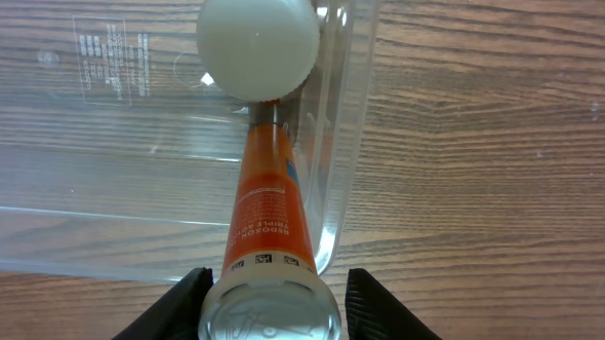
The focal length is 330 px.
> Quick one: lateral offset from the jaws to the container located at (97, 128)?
112 mm to the left
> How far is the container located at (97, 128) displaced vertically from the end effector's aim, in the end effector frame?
5 mm up
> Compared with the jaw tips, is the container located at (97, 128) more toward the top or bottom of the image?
top
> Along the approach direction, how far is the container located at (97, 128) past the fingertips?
about 127 mm
